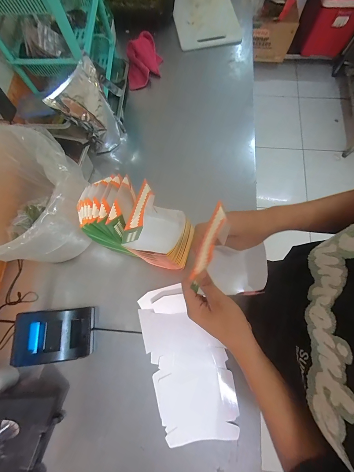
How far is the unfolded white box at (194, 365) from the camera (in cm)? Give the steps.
Endpoints: (171, 285), (204, 440)
Real span ≈ 39.1 cm
Span in pixels = √((204 - 171)² + (440 - 285)²) = 158 px
Focal length ≈ 220 px
Depth = focal length · real span / span in pixels = 220 · 39.1 / 158 = 54.4 cm
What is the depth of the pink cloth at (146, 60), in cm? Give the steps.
Endpoints: (141, 31), (145, 87)
Real span ≈ 19.8 cm
Span in pixels = √((145 - 141)² + (87 - 31)²) = 56 px
Depth = focal length · real span / span in pixels = 220 · 19.8 / 56 = 77.8 cm
